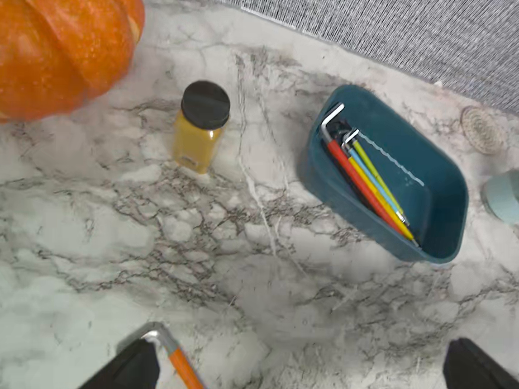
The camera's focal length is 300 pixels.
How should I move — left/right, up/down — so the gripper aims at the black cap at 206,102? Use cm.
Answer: 8.0 cm to the left, then 2.3 cm up.
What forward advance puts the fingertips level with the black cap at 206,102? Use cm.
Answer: 21.1 cm.
